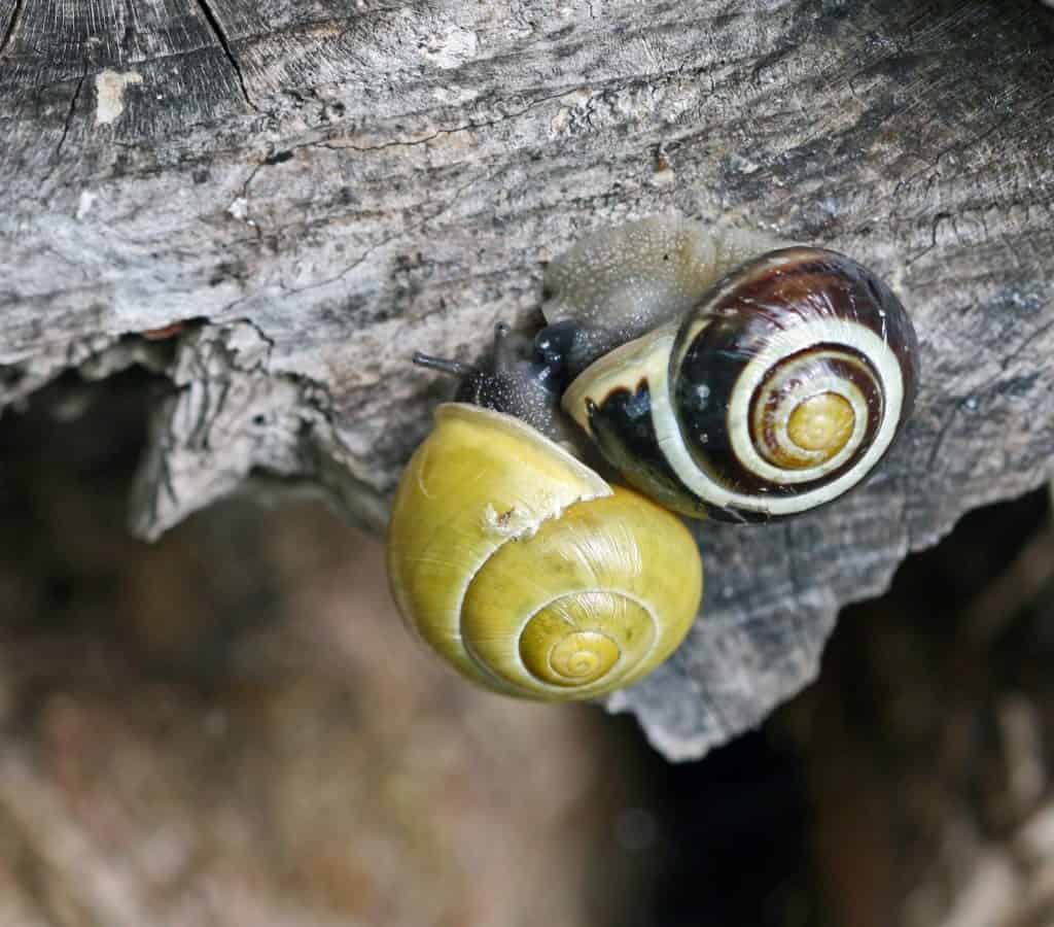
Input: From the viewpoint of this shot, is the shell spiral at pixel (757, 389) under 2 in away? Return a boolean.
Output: False
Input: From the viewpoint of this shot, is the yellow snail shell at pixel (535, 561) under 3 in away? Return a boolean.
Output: False
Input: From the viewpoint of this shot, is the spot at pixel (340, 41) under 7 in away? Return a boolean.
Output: True
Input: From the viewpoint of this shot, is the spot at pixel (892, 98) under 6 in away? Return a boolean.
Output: True
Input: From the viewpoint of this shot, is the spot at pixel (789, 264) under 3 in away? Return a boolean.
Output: False
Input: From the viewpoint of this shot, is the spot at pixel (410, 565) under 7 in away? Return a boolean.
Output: True
